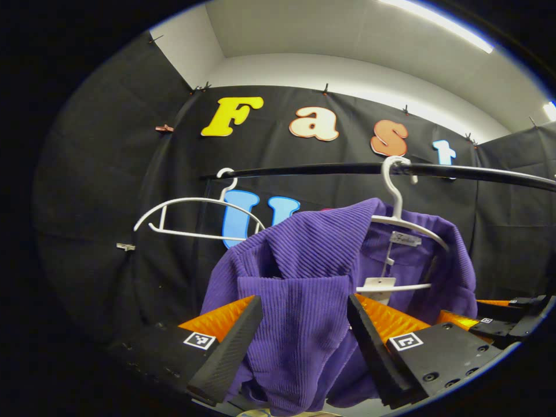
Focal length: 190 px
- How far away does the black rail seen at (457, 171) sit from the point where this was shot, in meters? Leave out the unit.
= 0.135
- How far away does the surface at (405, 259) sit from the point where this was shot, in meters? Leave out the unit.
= 0.194
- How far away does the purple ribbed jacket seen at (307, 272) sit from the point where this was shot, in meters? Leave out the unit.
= 0.161
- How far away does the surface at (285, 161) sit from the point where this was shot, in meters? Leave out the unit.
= 0.765
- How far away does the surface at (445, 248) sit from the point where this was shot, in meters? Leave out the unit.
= 0.179
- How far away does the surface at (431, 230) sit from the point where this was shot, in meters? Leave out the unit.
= 0.190
